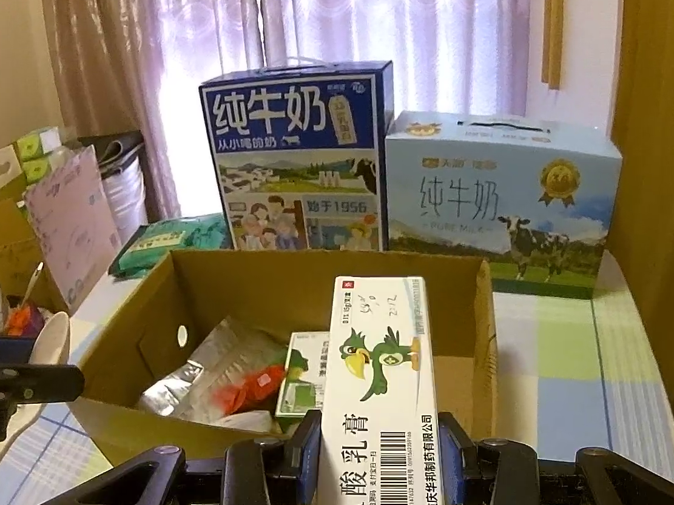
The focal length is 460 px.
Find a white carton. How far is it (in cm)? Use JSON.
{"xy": [378, 491], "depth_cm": 11.6}
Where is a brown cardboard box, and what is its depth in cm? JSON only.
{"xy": [276, 291], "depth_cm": 46.6}
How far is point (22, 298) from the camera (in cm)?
101.0
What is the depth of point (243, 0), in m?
1.147
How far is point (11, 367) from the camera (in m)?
0.151
